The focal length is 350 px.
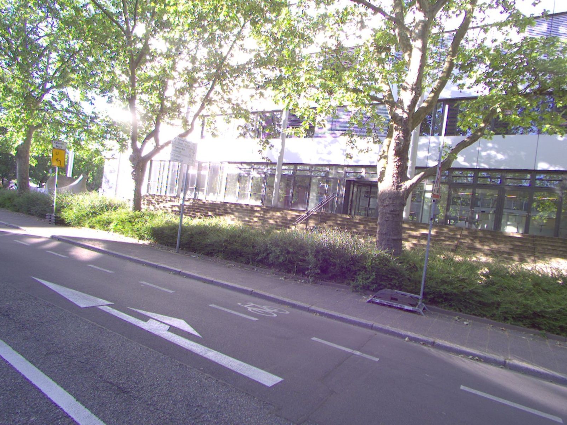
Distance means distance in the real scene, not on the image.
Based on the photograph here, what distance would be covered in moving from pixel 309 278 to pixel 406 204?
3.01 m

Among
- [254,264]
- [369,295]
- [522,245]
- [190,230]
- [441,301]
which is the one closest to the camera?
[441,301]

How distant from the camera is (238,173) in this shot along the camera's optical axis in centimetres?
2738

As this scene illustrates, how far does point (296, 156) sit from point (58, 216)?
14.7 m

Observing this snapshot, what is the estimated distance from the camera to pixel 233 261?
410 inches

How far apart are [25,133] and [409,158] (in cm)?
1823

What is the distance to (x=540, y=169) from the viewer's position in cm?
1715

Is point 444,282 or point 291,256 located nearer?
point 444,282

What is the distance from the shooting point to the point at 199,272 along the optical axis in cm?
878

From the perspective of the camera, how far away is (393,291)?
7.53 meters

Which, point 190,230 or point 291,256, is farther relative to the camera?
point 190,230

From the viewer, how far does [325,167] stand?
83.8 feet

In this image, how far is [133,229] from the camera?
12.7 meters

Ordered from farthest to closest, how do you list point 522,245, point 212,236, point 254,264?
point 522,245
point 212,236
point 254,264

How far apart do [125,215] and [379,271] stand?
9.94 metres

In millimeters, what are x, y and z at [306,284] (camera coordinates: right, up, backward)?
(574, -1732, -8738)

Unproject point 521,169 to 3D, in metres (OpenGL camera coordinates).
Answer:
(11.88, 2.08, -17.58)

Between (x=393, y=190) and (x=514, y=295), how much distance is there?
330 cm

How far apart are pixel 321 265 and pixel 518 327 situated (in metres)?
4.19

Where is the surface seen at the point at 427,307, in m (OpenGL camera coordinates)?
(3.04, -1.93, -7.37)

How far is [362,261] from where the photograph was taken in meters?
8.41

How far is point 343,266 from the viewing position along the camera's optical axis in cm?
849

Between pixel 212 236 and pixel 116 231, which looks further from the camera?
pixel 116 231
